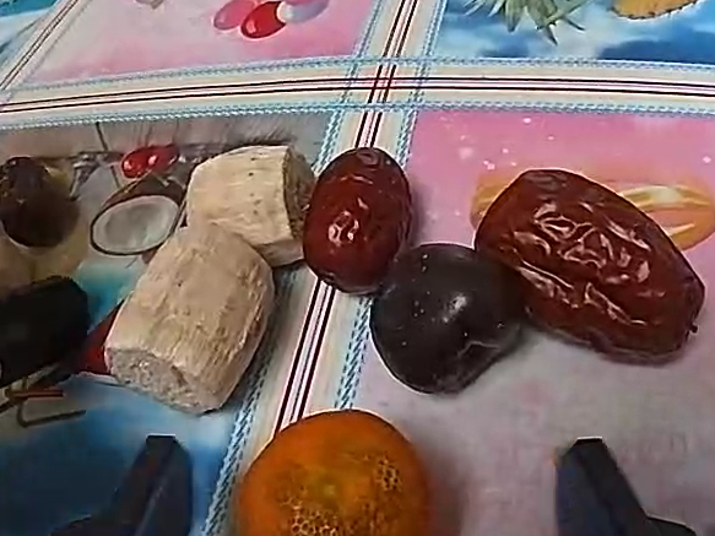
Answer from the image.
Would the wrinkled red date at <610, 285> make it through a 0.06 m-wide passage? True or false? true
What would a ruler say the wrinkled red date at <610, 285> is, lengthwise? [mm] ~44 mm
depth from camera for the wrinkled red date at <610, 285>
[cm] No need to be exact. ~13 cm
